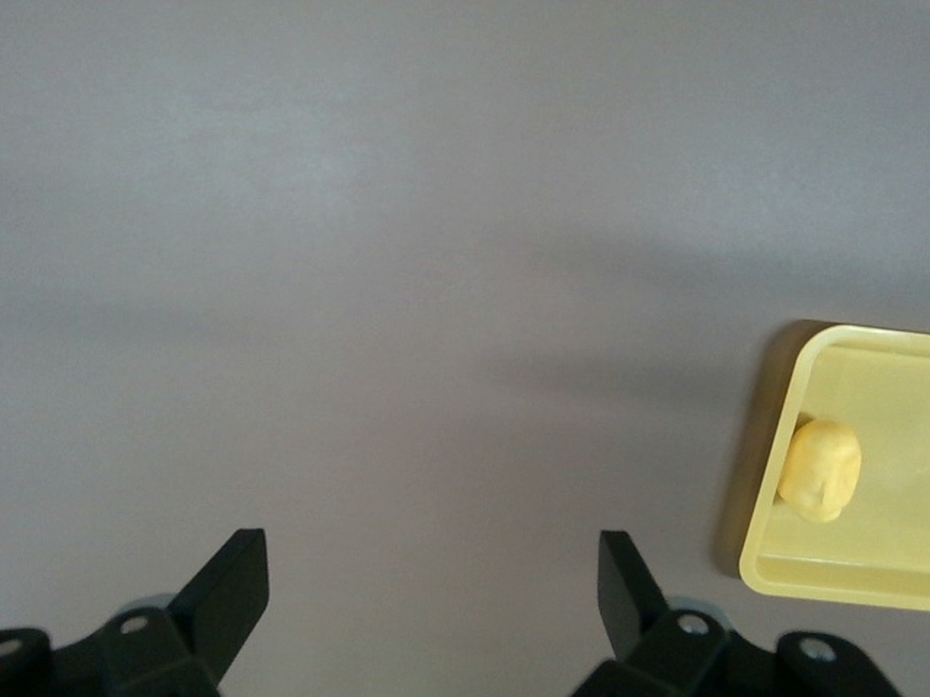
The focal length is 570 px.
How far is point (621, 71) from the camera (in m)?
0.421
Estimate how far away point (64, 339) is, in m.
0.484
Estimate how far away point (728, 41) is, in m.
0.414
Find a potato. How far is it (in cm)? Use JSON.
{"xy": [820, 466], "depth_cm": 45.7}
